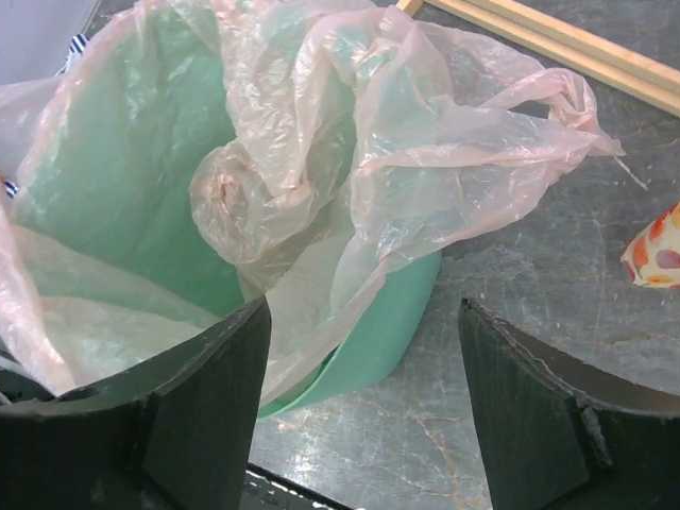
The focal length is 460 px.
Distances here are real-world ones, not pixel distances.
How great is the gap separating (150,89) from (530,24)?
0.379 metres

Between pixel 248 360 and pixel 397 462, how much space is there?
13.69 inches

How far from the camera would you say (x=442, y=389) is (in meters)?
0.424

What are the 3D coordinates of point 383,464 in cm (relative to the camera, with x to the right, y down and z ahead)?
(4.0, 19.4, 42.2)

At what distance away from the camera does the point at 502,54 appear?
9.76 inches

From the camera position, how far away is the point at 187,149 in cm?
35.0

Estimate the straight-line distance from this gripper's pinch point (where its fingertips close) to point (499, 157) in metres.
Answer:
0.093

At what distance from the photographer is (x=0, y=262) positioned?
9.33 inches

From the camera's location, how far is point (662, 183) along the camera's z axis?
417 millimetres

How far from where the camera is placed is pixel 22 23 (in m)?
0.685

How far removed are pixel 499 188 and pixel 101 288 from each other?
0.221 meters

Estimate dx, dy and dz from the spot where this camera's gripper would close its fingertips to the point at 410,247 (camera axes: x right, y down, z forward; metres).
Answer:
(0.022, -0.021, 0.045)

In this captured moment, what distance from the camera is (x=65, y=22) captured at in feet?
2.416

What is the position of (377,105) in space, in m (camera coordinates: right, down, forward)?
(0.016, -0.064, 0.196)

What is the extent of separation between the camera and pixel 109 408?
2.41 inches

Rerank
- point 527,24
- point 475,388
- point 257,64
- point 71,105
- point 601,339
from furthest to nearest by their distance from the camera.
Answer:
1. point 527,24
2. point 601,339
3. point 71,105
4. point 257,64
5. point 475,388

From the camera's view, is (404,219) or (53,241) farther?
(53,241)

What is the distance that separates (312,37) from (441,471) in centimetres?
36.7

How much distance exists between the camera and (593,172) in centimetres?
43.7

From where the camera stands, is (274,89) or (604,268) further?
(604,268)

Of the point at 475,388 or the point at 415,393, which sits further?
the point at 415,393

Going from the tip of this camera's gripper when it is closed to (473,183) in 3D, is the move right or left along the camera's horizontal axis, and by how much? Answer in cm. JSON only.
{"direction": "right", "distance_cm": 4.8}

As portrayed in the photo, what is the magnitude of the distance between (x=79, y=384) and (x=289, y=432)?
0.284m

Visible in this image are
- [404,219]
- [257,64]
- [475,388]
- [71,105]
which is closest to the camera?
[475,388]

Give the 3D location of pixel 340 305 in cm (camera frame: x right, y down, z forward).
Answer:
(0.1, 2.2, 20.0)

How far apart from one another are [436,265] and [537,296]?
0.101 m

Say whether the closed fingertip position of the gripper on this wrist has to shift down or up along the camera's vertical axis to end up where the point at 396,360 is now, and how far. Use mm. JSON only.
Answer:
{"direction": "down", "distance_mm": 79}
